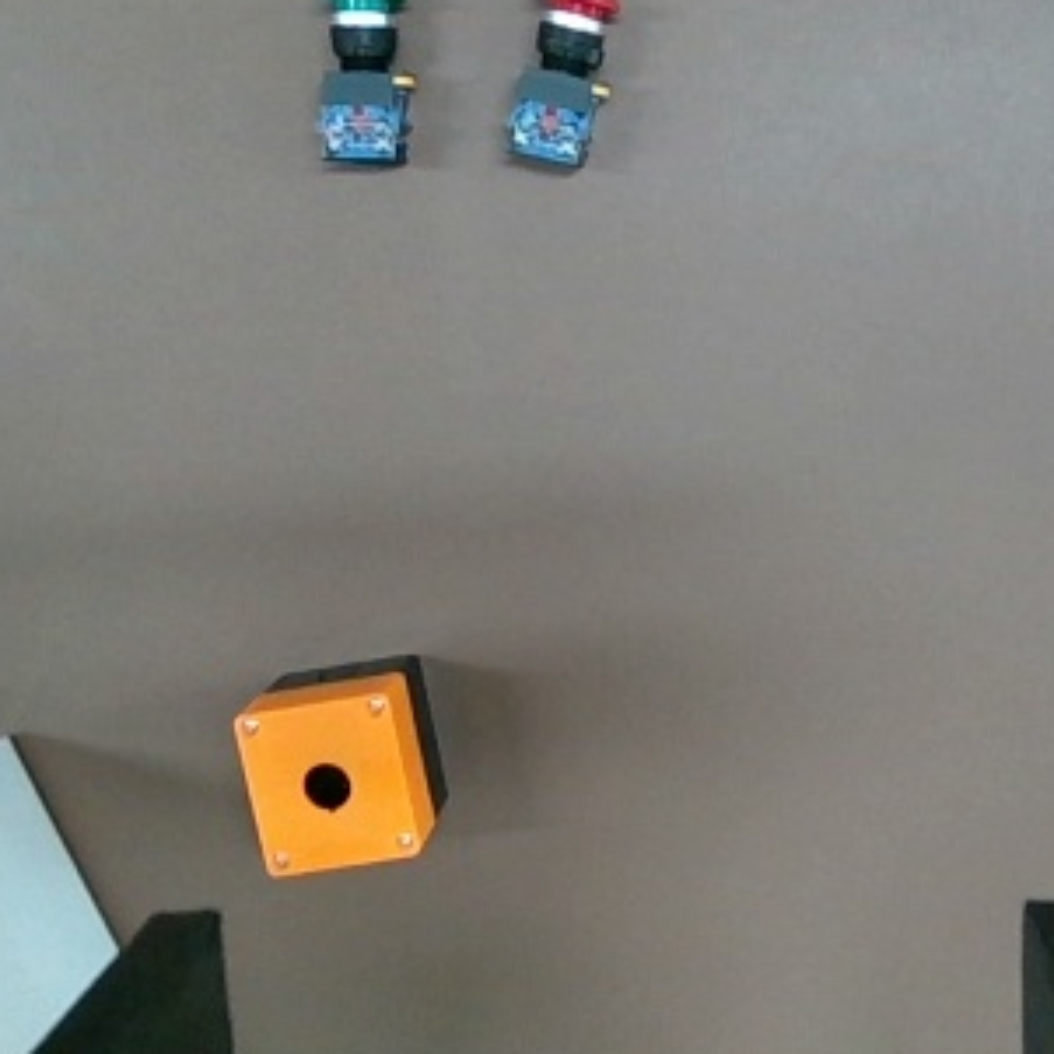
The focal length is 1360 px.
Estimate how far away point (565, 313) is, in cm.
64.8
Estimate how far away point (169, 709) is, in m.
0.677
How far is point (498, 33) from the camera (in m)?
0.631
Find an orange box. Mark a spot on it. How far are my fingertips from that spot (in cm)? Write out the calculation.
Where the fingertips would meet: at (626, 929), depth ≈ 16.4 cm
Orange box: at (337, 744), depth ≈ 61.2 cm
Ahead = object depth − fingertip depth = 61.2 − 16.4 = 44.8 cm
Right of the fingertips ≈ -16.0 cm
Down from the fingertips ≈ 8.0 cm
Total distance = √(ahead² + right² + down²) = √(44.8² + (-16.0)² + 8.0²) = 48.2 cm
